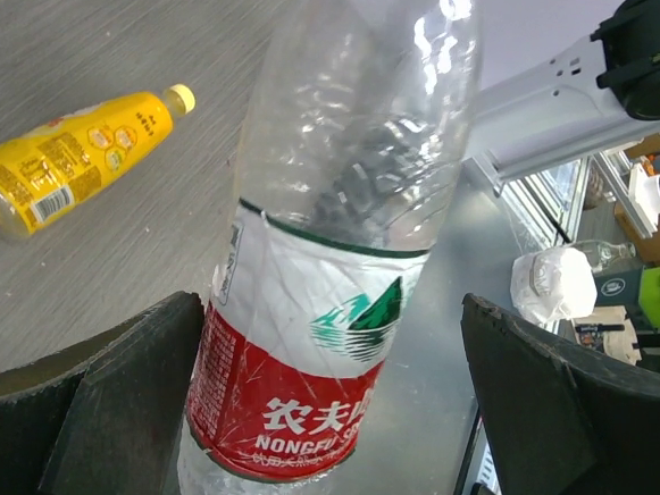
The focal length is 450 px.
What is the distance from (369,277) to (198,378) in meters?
0.06

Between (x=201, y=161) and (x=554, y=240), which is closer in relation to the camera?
(x=201, y=161)

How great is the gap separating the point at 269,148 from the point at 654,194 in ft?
4.95

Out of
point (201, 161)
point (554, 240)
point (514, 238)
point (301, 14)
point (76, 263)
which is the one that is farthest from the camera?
point (554, 240)

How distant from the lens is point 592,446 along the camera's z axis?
7.1 cm

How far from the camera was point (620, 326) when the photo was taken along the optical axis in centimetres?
253.7

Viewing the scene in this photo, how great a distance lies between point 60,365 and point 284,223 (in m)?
0.05

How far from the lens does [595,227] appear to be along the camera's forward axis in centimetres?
323.0

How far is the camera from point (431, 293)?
69.2cm

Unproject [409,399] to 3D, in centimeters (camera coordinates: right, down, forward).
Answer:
(11.1, 21.2, 62.1)

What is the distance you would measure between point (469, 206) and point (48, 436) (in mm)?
795

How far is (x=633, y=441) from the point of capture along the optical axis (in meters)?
0.06

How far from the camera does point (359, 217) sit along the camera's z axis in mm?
101

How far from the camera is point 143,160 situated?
463 millimetres

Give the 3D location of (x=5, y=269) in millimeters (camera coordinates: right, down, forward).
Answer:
(-271, 18, 375)

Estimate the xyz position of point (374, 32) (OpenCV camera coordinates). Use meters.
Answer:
(0.010, -0.046, 0.095)

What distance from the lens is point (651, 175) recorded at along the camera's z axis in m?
1.28

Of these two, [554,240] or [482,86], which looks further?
[554,240]

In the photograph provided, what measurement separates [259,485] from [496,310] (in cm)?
8.3

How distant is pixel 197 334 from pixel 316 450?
0.05 metres

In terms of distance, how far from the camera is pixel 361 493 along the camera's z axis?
543mm

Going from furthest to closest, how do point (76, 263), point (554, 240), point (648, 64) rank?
point (554, 240) → point (76, 263) → point (648, 64)

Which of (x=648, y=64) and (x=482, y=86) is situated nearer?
(x=648, y=64)
